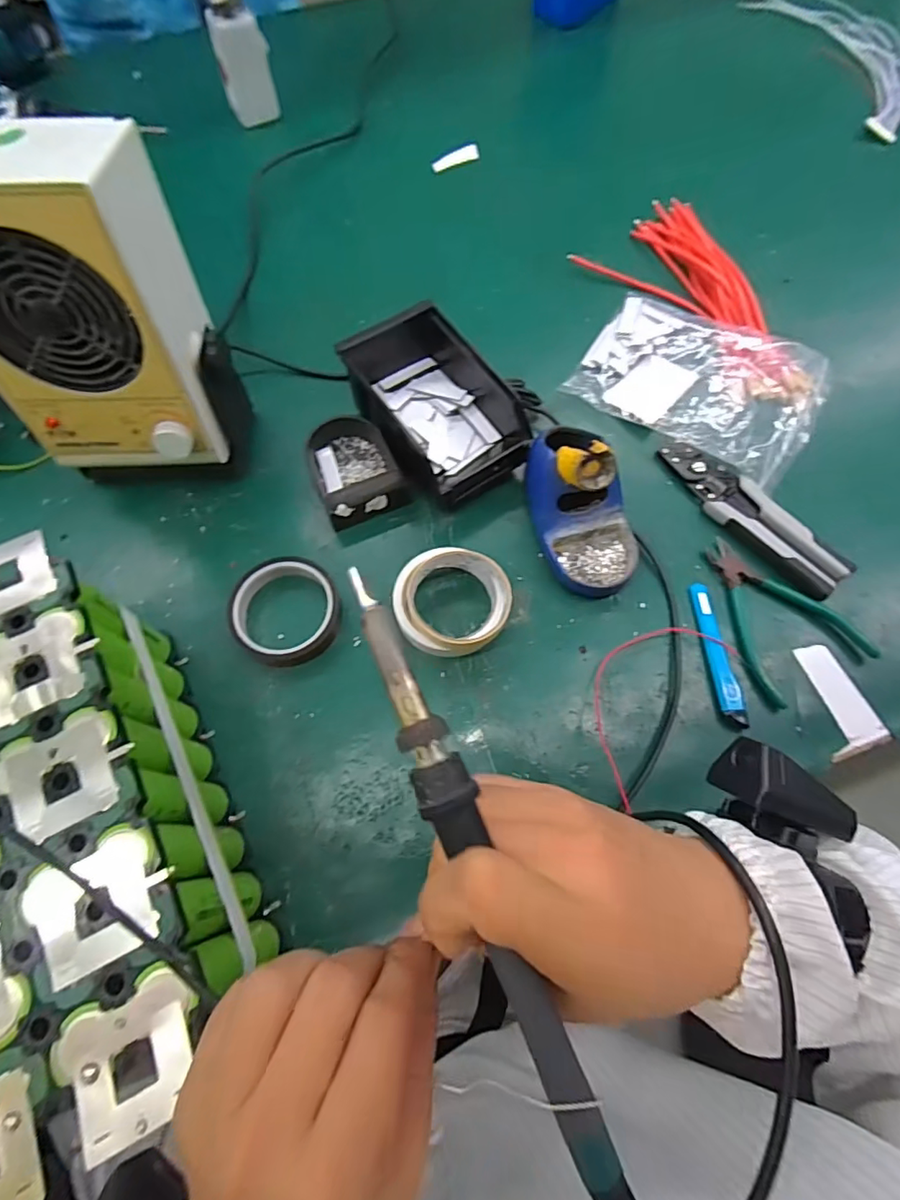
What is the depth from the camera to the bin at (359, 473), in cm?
52.5
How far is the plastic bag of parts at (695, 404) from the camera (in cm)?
55.9
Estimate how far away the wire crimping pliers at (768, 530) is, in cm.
51.1
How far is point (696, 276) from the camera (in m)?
0.586
